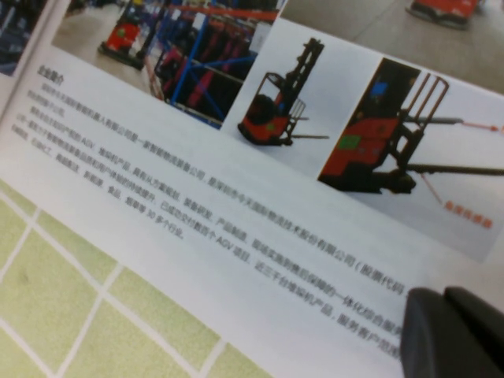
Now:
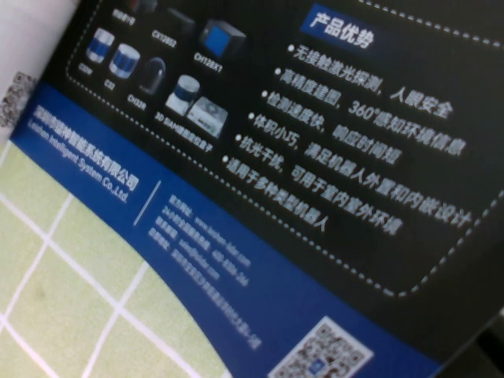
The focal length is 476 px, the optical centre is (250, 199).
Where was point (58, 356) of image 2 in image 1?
[42, 340]
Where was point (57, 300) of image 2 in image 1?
[40, 284]
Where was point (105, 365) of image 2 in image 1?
[89, 349]
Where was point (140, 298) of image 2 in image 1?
[125, 283]
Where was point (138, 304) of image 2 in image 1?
[123, 288]
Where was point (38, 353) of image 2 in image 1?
[21, 337]
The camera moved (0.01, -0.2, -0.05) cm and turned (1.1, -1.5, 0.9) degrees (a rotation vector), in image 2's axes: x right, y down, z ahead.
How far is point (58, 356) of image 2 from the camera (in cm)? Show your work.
Same point in image 1: (42, 340)
Lens distortion: small
With the camera's turn undone = (42, 340) rotated by (-1.1, 1.5, -0.9) degrees = (58, 352)
Disparity in y = 352 - 356 = -4 px, too small to triangulate
Depth by eye ~ 19.2 cm
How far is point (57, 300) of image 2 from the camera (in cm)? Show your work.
Same point in image 1: (40, 284)
Lens distortion: small
With the camera's turn undone = (40, 284) rotated by (-1.1, 1.5, -0.9) degrees = (55, 296)
Disparity in y = 296 - 300 = -4 px, too small to triangulate
Depth by eye ~ 19.6 cm
